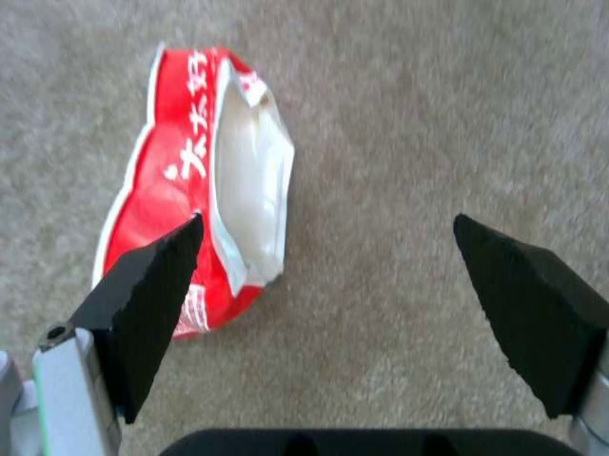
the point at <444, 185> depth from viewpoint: 23 centimeters
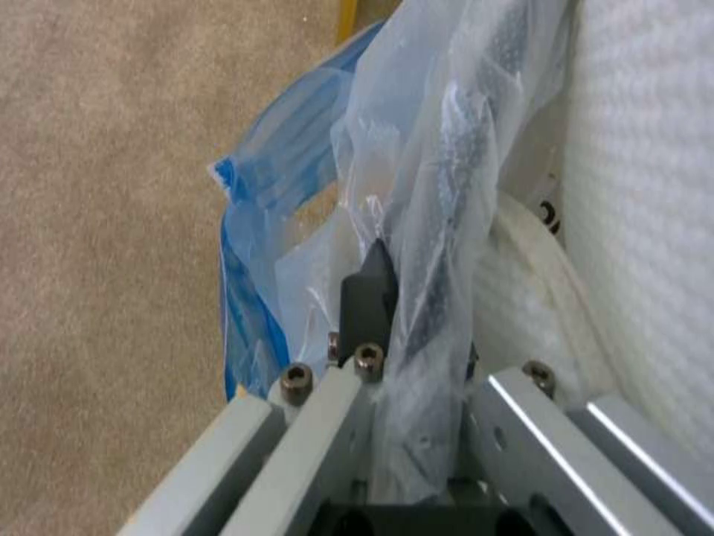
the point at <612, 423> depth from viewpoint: 8 centimeters
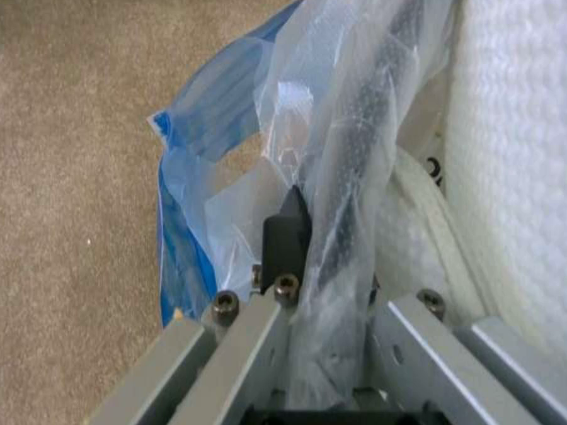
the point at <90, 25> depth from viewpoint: 48 centimeters
